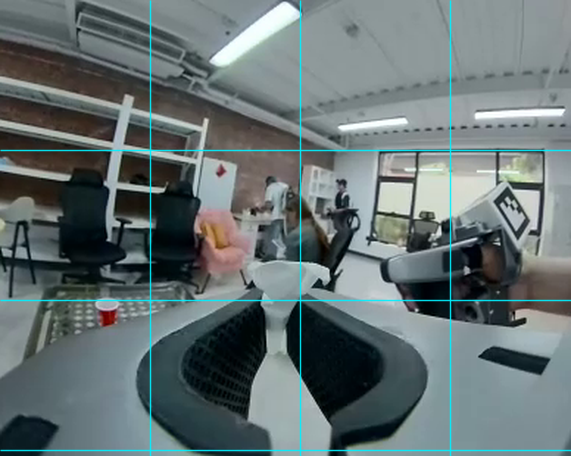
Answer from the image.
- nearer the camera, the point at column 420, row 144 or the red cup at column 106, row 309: red cup at column 106, row 309
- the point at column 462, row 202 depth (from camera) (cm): 390
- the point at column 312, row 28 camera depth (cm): 167
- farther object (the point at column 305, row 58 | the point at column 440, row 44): point at column 305, row 58
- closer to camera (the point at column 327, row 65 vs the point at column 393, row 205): point at column 327, row 65
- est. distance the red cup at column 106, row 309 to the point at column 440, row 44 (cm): 315
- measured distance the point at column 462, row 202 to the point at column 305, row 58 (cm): 410
